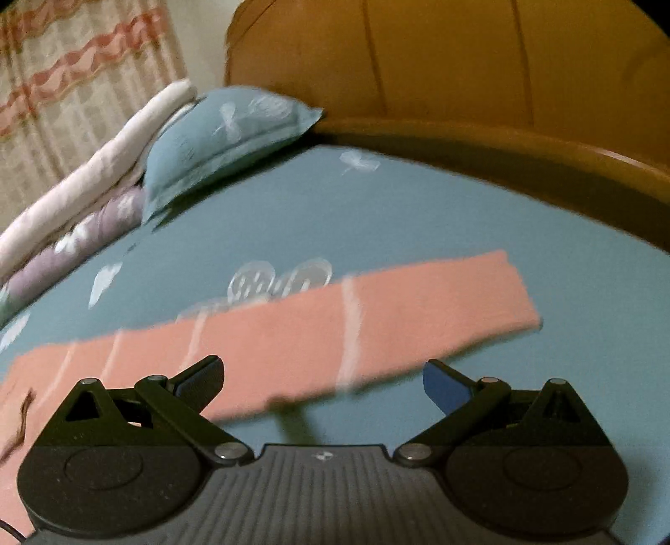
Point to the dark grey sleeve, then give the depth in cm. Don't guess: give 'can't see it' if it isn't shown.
can't see it

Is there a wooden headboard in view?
Yes

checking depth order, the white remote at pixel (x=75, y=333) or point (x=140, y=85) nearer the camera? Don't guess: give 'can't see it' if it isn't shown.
can't see it

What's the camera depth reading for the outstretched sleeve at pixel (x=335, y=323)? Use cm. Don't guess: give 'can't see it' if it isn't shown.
21.2 cm

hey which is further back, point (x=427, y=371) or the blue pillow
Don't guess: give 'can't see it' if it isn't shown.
The blue pillow

